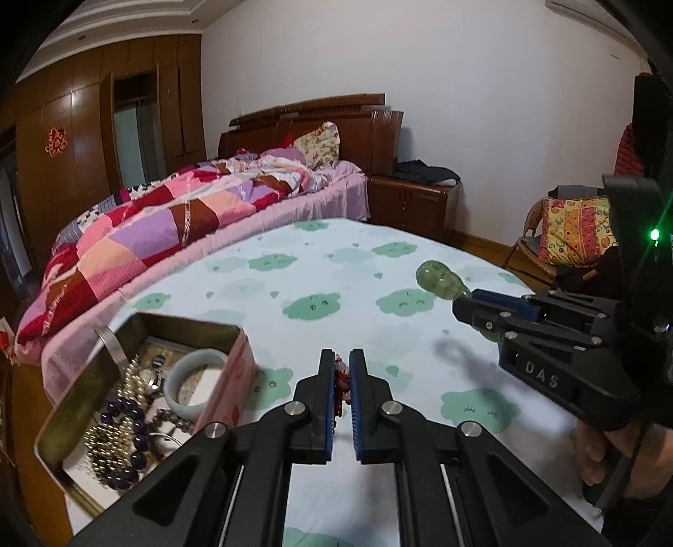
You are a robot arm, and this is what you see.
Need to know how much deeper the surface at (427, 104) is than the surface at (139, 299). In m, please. approximately 1.09 m
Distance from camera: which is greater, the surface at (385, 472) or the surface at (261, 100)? the surface at (261, 100)
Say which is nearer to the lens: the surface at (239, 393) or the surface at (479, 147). the surface at (239, 393)
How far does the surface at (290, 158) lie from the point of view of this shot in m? approximately 1.50 m
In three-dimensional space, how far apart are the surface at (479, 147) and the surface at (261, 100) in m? approximately 2.11 m
